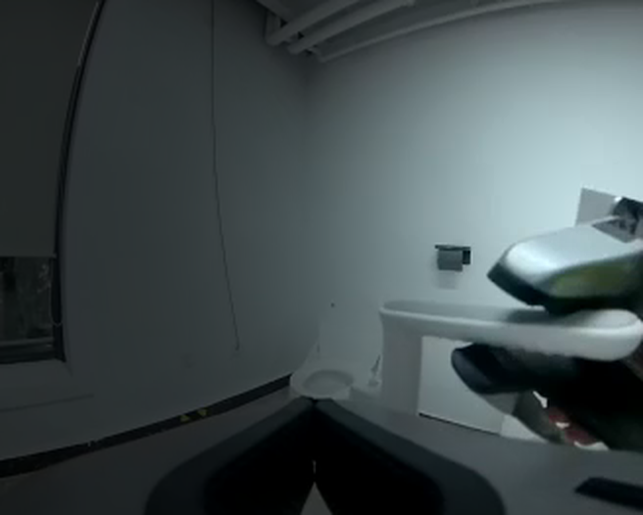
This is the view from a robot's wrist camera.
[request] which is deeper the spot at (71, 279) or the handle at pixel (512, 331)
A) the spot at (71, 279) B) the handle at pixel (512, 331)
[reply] A
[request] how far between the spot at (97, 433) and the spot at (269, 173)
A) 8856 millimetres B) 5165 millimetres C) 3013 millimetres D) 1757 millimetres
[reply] D
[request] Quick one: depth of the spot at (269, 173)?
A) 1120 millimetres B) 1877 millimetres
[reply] B
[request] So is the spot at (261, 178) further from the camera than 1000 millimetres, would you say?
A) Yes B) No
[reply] A
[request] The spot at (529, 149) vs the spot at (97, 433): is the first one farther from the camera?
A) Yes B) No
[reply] A
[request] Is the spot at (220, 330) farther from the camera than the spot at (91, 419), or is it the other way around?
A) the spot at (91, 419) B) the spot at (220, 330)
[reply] B
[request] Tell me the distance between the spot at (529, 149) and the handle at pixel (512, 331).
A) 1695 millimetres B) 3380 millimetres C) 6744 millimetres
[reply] A
